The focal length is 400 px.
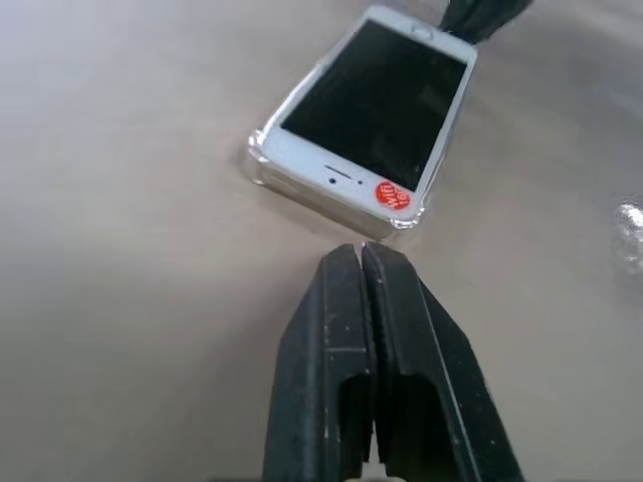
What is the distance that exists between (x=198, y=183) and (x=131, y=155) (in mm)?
21

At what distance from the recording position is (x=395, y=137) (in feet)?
0.427

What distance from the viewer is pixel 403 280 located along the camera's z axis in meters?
0.073

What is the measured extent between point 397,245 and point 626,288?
3.04 inches

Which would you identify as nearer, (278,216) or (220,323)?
(220,323)

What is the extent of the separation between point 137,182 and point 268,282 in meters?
0.046

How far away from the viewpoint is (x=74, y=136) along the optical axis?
0.362ft

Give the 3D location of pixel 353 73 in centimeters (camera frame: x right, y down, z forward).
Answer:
(1.2, -6.2, 14.4)

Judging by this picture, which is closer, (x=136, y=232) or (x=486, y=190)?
(x=136, y=232)

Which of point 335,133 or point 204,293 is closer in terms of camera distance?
point 204,293

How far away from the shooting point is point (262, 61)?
151 mm

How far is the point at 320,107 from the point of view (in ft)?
0.425

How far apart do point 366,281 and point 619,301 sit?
0.096 metres

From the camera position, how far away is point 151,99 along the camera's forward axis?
0.410 ft

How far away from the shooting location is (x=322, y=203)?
0.114 m

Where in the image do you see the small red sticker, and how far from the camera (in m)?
(391,196), 0.115 m

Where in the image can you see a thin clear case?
(263, 173)

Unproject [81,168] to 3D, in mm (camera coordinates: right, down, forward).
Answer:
(-64, -20, 105)

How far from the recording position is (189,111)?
0.415 feet
